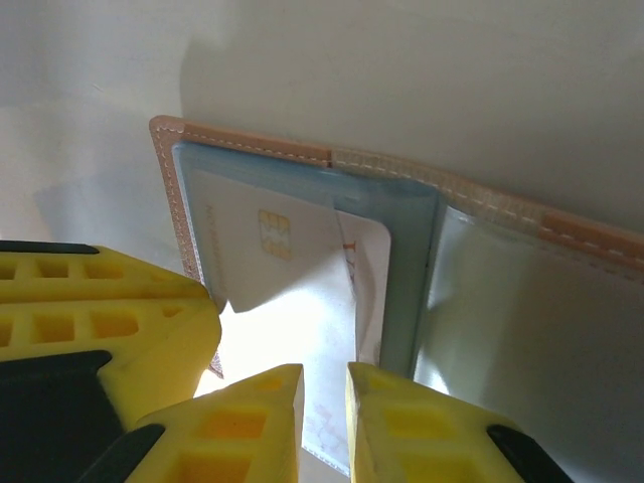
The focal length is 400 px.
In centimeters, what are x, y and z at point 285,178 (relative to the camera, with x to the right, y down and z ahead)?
(-0.7, -1.3, 8.2)

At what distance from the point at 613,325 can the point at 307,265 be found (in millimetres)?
57

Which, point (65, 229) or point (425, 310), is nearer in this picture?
point (425, 310)

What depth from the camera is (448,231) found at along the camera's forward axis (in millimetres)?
74

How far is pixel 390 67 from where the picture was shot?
71 millimetres

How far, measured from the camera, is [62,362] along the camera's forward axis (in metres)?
0.076

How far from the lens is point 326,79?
0.079m

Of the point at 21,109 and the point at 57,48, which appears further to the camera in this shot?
the point at 21,109

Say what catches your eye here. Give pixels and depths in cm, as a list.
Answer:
- card holder (252,143): 9.5 cm

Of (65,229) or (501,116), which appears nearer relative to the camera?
(501,116)

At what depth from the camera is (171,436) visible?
60mm

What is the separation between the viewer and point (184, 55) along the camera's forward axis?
0.324ft

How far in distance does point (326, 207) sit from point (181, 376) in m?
0.059

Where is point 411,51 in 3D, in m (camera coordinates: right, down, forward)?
(0.016, -0.032, 0.067)

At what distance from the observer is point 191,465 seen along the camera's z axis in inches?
2.33

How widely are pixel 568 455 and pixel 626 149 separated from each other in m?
0.063

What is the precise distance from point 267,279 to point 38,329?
0.051 m

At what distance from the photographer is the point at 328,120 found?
8.3cm
